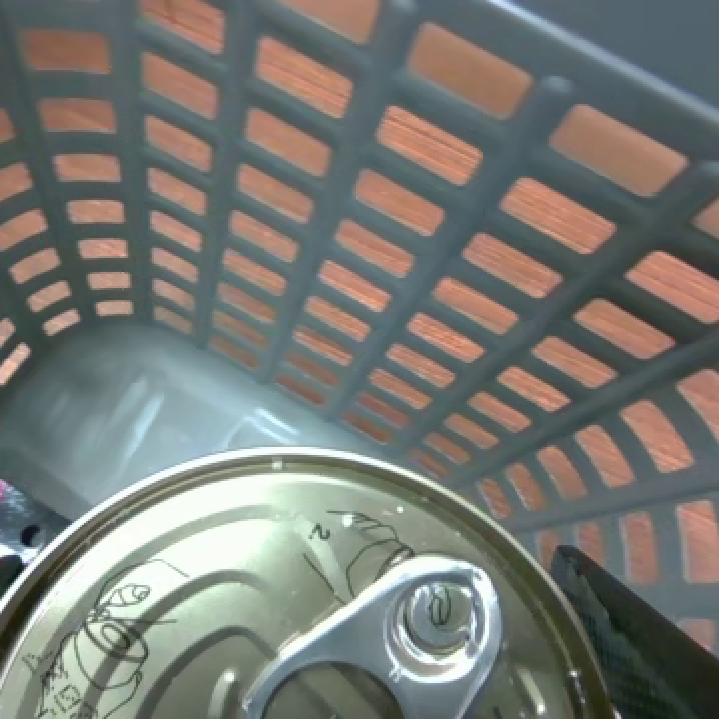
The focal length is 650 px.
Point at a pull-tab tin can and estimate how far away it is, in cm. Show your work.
Pixel: (284, 586)
Opposite edges: (16, 584), (552, 584)
Apparent span = 552 - 16 = 536 px
True span ≈ 6.7 cm
Depth = focal length × true span / apparent span = 650 × 6.7 / 536 = 8.1 cm
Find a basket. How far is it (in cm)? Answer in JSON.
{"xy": [498, 242], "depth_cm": 16.9}
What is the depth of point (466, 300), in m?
0.194
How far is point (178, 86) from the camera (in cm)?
18.1
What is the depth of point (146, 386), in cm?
31.4
